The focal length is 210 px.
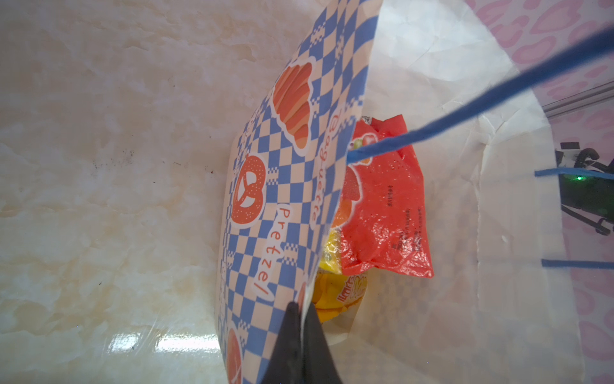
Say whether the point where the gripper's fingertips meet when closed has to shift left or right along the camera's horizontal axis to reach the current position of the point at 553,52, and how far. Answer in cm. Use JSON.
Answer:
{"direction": "right", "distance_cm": 61.1}

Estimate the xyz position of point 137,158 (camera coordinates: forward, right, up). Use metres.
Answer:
(0.273, -0.207, 0.039)

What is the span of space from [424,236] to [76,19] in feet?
1.516

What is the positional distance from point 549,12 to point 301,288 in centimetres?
73.9

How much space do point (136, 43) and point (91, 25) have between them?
48mm

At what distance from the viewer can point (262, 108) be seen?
160mm

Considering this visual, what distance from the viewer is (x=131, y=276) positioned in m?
0.254

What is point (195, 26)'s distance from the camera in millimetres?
327

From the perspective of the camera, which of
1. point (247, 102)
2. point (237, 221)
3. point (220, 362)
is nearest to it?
point (237, 221)

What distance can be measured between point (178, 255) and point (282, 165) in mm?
230

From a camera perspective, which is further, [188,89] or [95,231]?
[188,89]

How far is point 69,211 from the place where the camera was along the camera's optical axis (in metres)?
0.240

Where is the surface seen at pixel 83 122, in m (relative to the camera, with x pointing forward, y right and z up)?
(0.257, -0.260, 0.078)

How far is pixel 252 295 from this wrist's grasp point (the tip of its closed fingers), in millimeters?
36

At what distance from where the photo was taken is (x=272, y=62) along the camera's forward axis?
0.373 m

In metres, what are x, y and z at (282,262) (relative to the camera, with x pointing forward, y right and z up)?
(0.105, -0.008, -0.033)

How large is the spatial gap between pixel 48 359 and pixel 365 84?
37.1cm

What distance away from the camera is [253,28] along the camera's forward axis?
36.7cm

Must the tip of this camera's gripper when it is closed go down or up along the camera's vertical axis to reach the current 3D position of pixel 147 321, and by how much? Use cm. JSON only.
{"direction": "down", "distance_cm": 9.3}

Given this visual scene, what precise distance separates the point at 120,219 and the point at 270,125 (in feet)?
0.784

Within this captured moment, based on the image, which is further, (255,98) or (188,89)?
(255,98)

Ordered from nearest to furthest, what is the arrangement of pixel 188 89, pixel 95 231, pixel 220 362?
pixel 95 231 → pixel 220 362 → pixel 188 89

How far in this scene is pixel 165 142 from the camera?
0.948 feet

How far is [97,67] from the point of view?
27.0 centimetres

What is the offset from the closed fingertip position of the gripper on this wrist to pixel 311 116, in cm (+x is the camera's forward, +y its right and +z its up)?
(1.4, 0.7, 8.6)

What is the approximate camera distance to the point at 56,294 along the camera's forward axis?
22.7 centimetres
